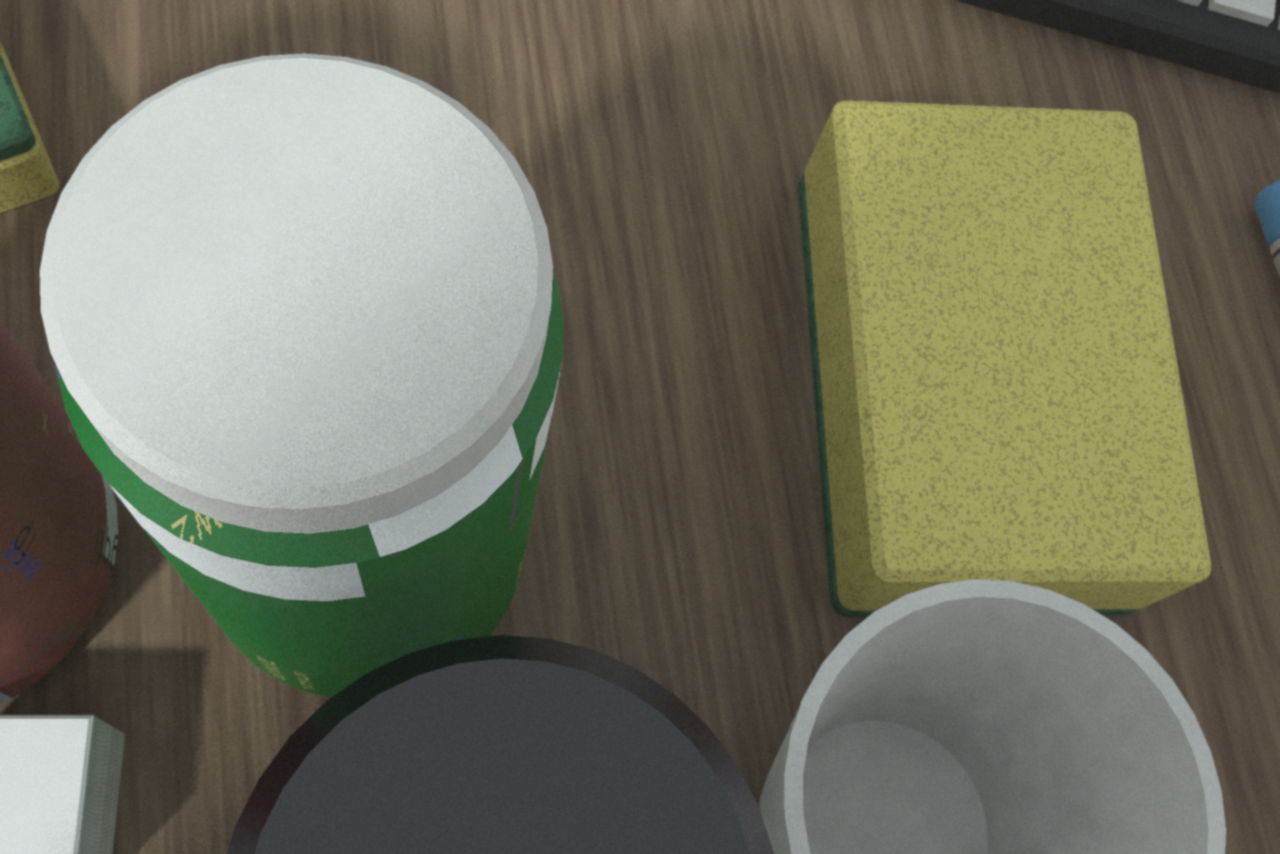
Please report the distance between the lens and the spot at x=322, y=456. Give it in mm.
168mm
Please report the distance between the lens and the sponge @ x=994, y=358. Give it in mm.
298mm
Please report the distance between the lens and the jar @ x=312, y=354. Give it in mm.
172mm
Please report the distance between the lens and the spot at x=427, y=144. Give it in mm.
184mm
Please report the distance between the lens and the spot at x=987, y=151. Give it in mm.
315mm
